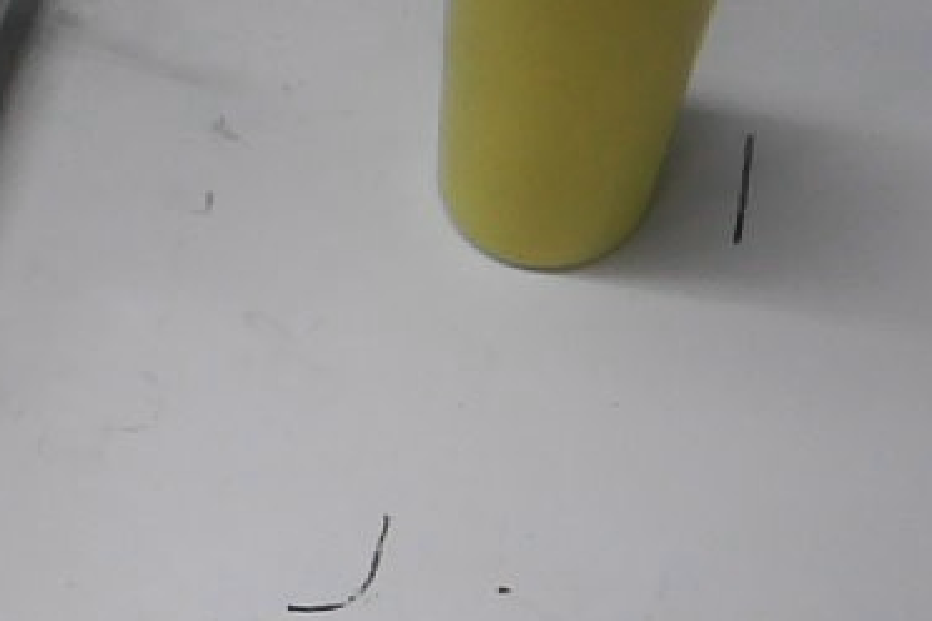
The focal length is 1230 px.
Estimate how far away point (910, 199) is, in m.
0.370
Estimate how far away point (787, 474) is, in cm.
33.6
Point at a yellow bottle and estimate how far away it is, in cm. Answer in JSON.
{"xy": [577, 8], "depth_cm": 25.5}
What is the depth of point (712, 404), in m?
0.343
